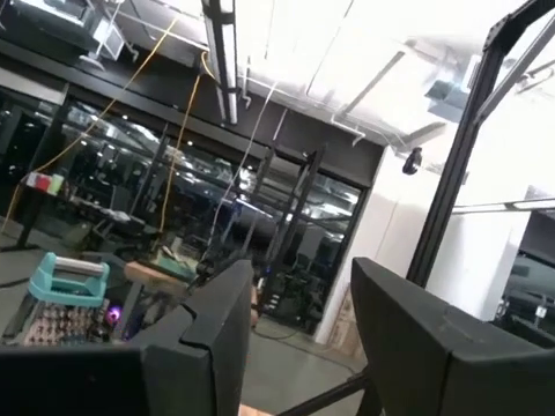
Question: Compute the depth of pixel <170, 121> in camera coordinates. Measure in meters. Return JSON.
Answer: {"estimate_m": 4.809}

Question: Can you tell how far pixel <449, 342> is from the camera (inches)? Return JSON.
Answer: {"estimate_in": 2.4}

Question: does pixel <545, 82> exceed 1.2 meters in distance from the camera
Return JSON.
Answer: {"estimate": true}

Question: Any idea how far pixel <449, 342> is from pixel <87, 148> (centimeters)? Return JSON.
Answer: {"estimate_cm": 525.6}

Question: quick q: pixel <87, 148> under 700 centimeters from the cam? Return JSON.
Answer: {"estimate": true}

